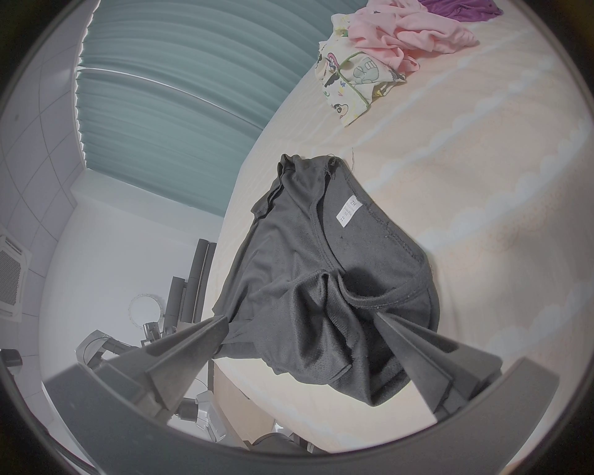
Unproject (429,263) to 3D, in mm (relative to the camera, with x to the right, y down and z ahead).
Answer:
(89, 17, 88)

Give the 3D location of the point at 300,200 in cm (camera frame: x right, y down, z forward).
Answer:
(0.6, -5.4, 23.0)

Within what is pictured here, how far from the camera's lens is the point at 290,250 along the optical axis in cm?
22.6

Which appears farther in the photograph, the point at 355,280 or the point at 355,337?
the point at 355,280

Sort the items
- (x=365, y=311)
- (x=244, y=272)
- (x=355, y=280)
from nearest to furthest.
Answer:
1. (x=365, y=311)
2. (x=355, y=280)
3. (x=244, y=272)

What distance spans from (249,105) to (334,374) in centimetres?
174.0

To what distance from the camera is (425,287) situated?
8.1 centimetres

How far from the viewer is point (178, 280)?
1823 millimetres

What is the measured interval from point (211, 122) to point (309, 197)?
173.4 centimetres

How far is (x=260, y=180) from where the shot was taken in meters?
0.517

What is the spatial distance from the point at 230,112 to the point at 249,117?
189mm

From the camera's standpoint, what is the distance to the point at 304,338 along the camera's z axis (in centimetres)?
11.4

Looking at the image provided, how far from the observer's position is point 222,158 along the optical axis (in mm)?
1651

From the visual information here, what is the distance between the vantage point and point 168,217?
194.9cm

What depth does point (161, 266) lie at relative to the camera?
5.893 feet

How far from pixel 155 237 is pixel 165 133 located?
4.595 ft

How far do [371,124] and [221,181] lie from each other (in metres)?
2.167

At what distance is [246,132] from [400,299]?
1812 millimetres

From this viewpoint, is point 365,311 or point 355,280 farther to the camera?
point 355,280

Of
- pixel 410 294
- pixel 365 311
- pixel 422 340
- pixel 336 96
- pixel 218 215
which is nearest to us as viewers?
pixel 422 340

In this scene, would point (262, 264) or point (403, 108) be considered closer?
point (403, 108)

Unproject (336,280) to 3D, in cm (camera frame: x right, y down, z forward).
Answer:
(3.2, 3.4, 12.3)

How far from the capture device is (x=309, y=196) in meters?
0.225
